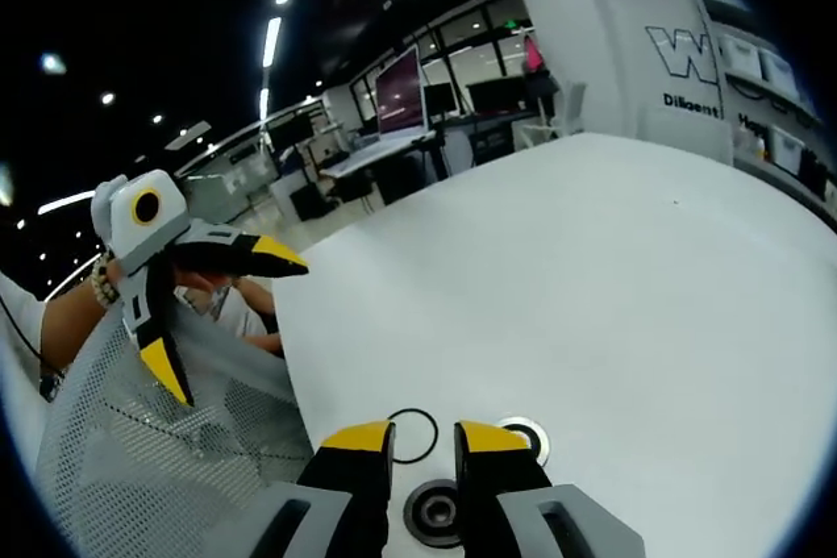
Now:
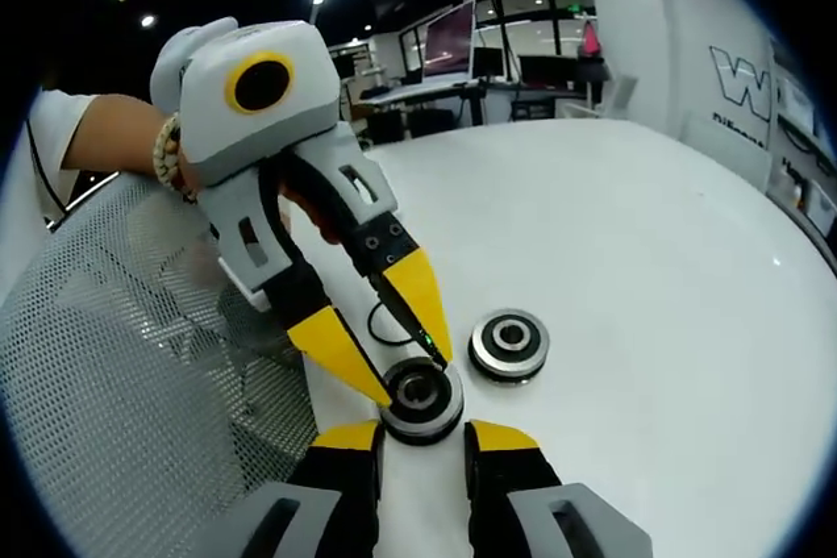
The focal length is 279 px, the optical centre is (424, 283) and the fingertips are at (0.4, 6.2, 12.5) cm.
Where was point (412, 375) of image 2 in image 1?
[433, 499]
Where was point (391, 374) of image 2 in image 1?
[414, 497]
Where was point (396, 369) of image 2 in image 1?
[419, 491]
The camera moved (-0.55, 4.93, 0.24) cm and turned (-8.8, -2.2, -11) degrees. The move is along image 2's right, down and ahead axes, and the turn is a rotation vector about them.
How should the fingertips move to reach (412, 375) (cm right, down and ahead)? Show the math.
Match in image 1: (433, 499)
Lens distortion: too large to triangulate
Depth ≈ 13.2 cm
Right of the camera ≈ -0.6 cm
Down from the camera ≈ 4.5 cm
Offset = (right, down, depth) − fingertips = (-0.6, 4.5, 13.2) − (0.4, 6.2, 12.5) = (-1.0, -1.7, 0.7) cm
Between the fingers? maybe
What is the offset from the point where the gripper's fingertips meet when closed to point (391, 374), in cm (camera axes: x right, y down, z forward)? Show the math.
Match in image 1: (414, 497)
Lens distortion: too large to triangulate
Depth ≈ 13.5 cm
Right of the camera ≈ -1.7 cm
Down from the camera ≈ 4.6 cm
Offset = (right, down, depth) − fingertips = (-1.7, 4.6, 13.5) − (0.4, 6.2, 12.5) = (-2.1, -1.6, 1.0) cm
Between the fingers? maybe
